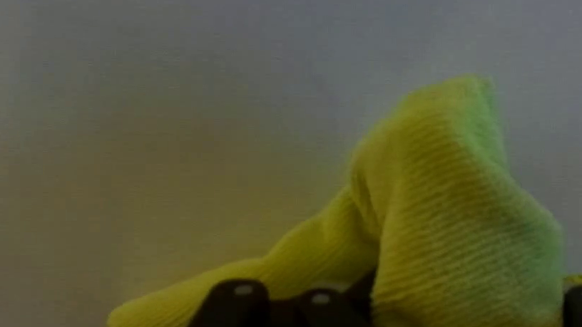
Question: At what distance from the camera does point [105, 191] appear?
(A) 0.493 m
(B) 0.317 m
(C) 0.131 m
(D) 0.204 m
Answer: D

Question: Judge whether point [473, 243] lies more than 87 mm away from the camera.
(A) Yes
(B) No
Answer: A

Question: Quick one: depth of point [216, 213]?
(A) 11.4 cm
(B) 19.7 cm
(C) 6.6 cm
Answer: B

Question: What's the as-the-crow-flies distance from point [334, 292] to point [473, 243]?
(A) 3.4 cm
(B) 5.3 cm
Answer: A

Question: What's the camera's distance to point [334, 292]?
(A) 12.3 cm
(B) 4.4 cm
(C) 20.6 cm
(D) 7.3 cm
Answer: A

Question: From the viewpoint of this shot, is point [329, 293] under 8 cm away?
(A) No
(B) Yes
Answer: A

